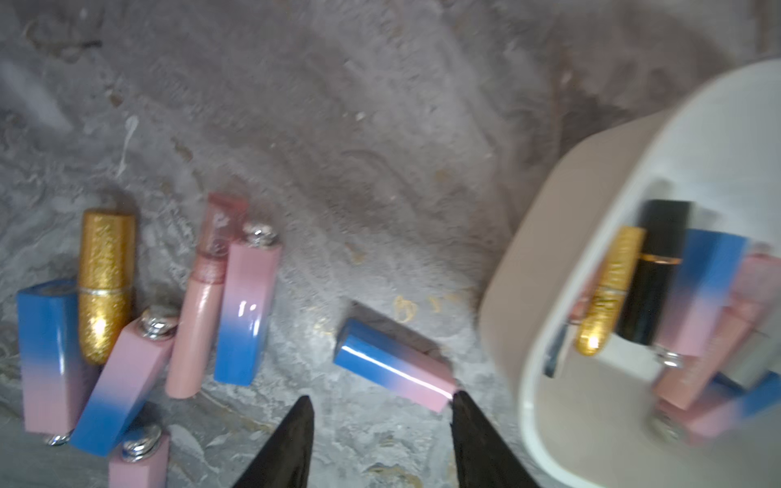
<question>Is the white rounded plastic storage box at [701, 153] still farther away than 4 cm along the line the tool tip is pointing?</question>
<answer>Yes</answer>
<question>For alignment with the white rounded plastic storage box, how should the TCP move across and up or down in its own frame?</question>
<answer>16.4 cm right and 6.6 cm up</answer>
